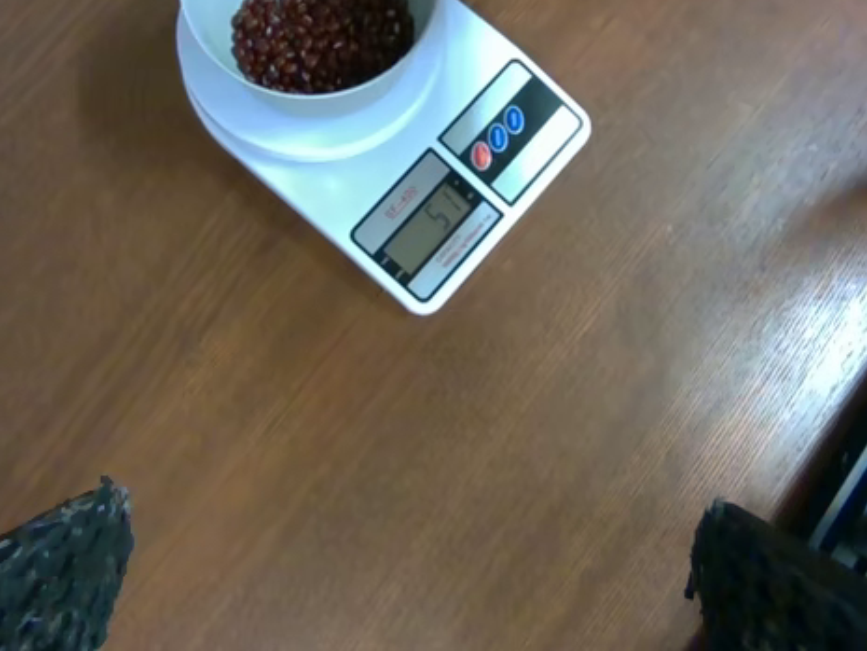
Could you tell me how far to the left or right the scale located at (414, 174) is from the fingers? (in millimetres) left: 4 millimetres
What distance along the pointing axis separates the jaws from the display located at (444, 211)? (in millimetres) about 253 millimetres
How far does the TCP still need to travel forward to reach the level of the scale? (in millimetres) about 260 millimetres
Is the gripper lined up with the display located at (444, 211) to within 15 millimetres? (Y/N) N
